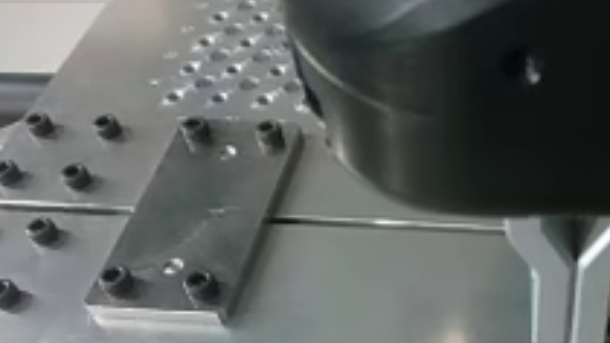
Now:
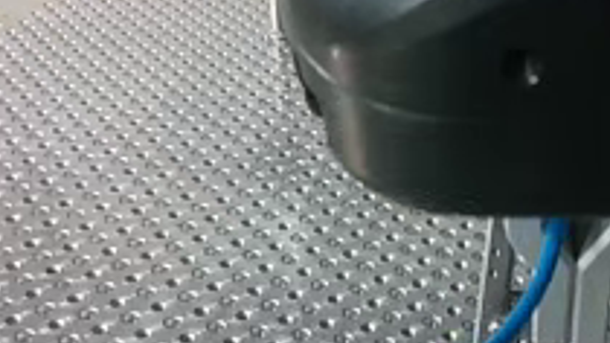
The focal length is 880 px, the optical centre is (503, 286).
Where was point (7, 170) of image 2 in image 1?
out of view
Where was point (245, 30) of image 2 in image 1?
out of view
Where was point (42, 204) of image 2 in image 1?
out of view
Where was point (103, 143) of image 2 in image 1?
out of view
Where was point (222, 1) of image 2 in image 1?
out of view
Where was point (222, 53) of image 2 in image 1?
out of view
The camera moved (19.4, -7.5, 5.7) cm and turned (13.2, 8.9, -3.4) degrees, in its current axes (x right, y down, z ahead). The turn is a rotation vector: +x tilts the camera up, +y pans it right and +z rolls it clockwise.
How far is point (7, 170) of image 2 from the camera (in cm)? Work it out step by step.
In image 1: out of view, so can't triangulate
Depth by eye: about 51.0 cm
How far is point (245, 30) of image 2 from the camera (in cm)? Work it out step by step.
In image 1: out of view, so can't triangulate
Depth by eye: about 70.9 cm
